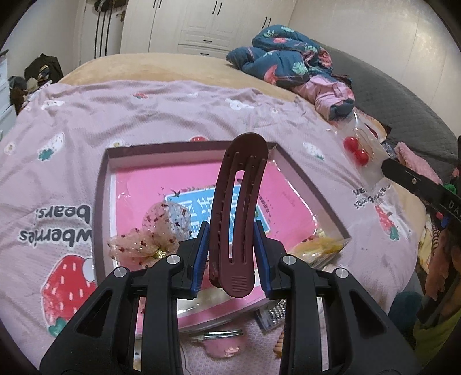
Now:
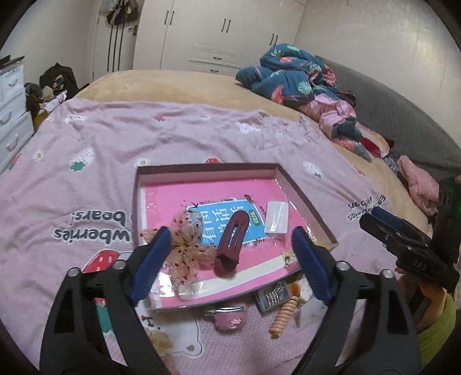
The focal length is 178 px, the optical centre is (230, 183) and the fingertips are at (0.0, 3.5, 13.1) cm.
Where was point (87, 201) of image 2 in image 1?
[51, 195]
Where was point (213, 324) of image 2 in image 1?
[203, 349]
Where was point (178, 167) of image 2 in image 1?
[156, 146]
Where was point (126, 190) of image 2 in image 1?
[94, 178]
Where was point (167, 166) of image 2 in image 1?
[142, 146]
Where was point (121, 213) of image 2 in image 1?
[85, 208]
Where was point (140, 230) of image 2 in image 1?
[106, 229]
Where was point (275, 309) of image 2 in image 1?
[280, 325]
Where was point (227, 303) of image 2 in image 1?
[220, 327]
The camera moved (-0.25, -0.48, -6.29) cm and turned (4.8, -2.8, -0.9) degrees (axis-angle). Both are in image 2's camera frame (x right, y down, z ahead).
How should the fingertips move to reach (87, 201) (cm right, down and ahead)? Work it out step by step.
Match in image 1: (51, 195)
Lens distortion: too large to triangulate
Estimated depth ≈ 22.0 cm
Right of the camera ≈ -23.4 cm
Down from the camera ≈ 2.9 cm
From the fingertips = (right, down, depth) − fingertips = (-23.4, 2.9, 22.0) − (0.0, 3.5, 13.1) = (-23.4, -0.6, 8.9) cm
Between the fingers? no
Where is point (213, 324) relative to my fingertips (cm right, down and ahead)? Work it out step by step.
Match in image 1: (203, 349)
Lens distortion: too large to triangulate
Estimated depth ≈ 16.0 cm
Right of the camera ≈ -2.0 cm
Down from the camera ≈ 16.5 cm
From the fingertips = (right, down, depth) − fingertips = (-2.0, 16.5, 16.0) − (0.0, 3.5, 13.1) = (-2.0, 13.0, 2.9) cm
Between the fingers? no
